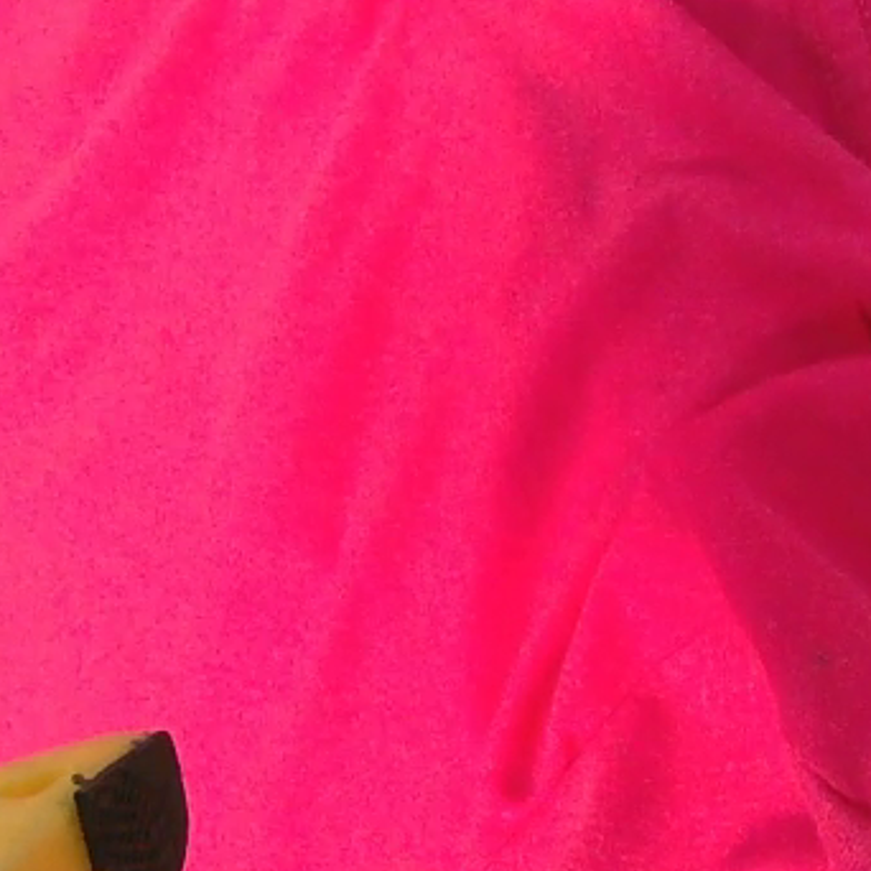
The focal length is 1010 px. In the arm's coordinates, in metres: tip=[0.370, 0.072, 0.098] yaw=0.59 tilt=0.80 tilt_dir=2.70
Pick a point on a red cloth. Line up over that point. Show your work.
Red cloth: pixel (436, 299)
Going straight down, the gripper lands at: (765, 721)
Error right in the picture: about -0.073 m
Error up in the picture: about 0.081 m
Picture right, in the arm's axes = (cos(yaw), sin(yaw)) = (cos(0.59), sin(0.59)) = (0.831, 0.556)
Picture up, in the arm's axes = (-sin(yaw), cos(yaw)) = (-0.556, 0.831)
Move = error right * picture right + error up * picture up = -0.073 * (0.831, 0.556) + 0.081 * (-0.556, 0.831) = (-0.106, 0.027) m
Target = tip + move = (0.370, 0.072) + (-0.106, 0.027) = (0.264, 0.099) m
Distance to move = sqrt((-0.106)^2 + 0.027^2) = 0.109 m
Lined up before moving (within 0.02 m)? 0.109 >= 0.02, so no
